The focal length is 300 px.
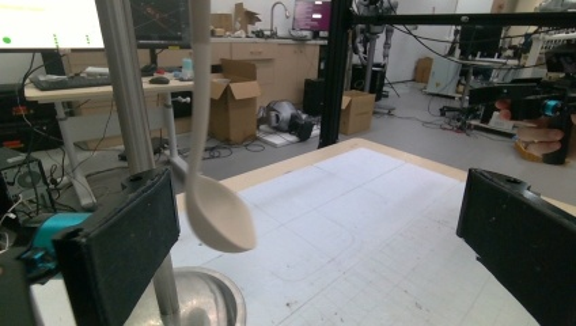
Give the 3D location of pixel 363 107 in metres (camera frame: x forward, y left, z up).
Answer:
(3.057, -0.778, 0.572)

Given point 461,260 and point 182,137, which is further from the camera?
point 182,137

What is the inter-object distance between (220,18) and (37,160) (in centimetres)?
237.8

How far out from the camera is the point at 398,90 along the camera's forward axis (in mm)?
5213

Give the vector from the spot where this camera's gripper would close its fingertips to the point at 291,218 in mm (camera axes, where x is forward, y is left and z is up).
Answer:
(362, 5, -81)

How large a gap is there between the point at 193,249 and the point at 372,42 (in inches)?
153.60

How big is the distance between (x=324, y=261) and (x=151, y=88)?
4.723 ft

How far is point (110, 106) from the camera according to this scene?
1995mm

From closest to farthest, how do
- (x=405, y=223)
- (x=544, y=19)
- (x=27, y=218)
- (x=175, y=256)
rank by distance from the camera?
(x=175, y=256), (x=405, y=223), (x=544, y=19), (x=27, y=218)

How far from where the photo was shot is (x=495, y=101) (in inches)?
15.78

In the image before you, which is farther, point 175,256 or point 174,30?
point 174,30

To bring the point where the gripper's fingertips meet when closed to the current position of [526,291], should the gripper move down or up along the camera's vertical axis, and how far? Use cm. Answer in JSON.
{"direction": "down", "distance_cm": 2.2}

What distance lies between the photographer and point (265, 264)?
381mm

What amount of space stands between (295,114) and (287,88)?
2.697ft

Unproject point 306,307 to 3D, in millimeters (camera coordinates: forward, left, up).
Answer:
(322, -20, -158)

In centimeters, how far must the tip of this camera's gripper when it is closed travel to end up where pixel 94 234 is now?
7.5

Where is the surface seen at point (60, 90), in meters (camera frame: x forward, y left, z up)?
(1.339, 1.044, 0.334)

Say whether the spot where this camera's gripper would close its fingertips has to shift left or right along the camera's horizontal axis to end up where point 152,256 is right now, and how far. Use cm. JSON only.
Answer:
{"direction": "left", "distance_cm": 4.5}

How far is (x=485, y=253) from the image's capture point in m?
0.081

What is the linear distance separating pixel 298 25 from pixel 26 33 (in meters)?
2.878

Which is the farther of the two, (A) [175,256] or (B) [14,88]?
(B) [14,88]

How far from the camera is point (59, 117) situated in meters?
1.587

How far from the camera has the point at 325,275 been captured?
36.6 centimetres

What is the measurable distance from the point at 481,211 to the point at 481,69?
4.824 m

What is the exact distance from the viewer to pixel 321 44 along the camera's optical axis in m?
3.660

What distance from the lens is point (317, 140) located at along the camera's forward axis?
9.107 feet

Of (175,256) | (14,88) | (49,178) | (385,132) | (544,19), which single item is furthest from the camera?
(385,132)
